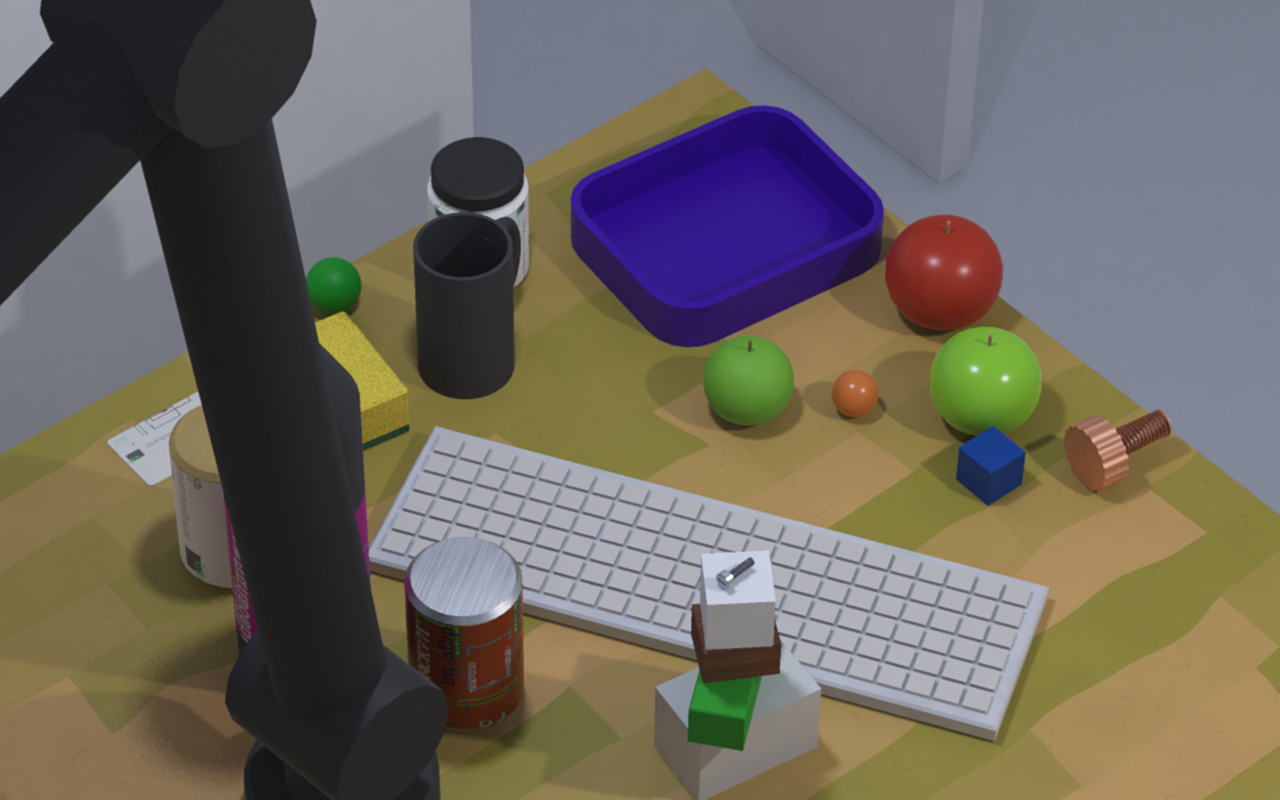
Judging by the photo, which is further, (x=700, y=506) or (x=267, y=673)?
(x=700, y=506)

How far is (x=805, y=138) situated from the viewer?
2859 mm

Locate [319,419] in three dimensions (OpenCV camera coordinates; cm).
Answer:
(-17.6, 1.1, 215.4)

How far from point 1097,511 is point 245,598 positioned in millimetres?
587

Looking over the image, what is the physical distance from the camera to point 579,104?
428.1 centimetres

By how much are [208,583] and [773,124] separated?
0.579 m

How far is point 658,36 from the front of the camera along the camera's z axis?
4.362m

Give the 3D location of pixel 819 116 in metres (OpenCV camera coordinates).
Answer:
(0.195, -0.308, 4.272)

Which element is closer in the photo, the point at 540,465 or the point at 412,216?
the point at 540,465

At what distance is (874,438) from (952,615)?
18.2 cm

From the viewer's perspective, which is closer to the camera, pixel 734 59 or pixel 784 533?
pixel 784 533

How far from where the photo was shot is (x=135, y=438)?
105.74 inches

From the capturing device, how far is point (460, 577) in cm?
245.4

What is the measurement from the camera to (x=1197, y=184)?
4.202 metres

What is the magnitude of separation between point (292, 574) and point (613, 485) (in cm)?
44.3

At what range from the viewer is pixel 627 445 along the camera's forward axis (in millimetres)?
2688

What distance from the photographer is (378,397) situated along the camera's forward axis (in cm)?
266.0
